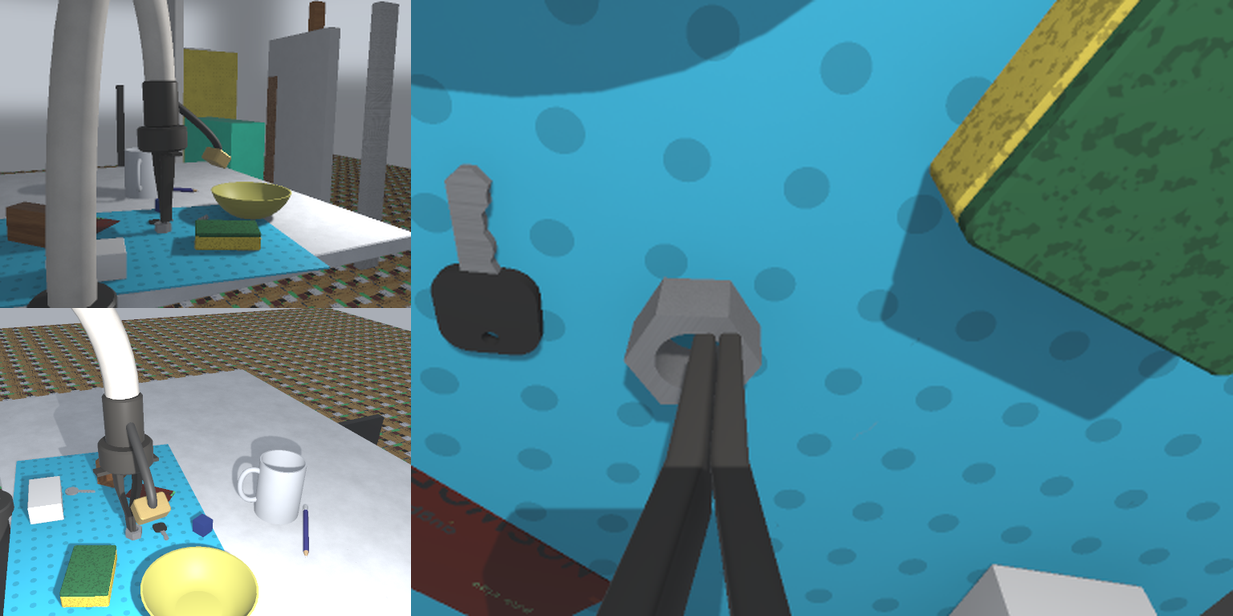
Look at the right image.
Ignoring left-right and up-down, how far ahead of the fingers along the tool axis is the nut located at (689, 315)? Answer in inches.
0.2 inches from the fingertips.
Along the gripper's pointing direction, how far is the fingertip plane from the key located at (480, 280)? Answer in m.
Roughly 0.015 metres.
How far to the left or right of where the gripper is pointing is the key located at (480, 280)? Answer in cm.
Roughly 5.2 centimetres to the left for the key located at (480, 280).
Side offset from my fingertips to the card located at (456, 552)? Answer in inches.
Estimate: 3.4 inches to the left.
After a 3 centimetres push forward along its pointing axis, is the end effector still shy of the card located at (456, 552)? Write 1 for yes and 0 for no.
0
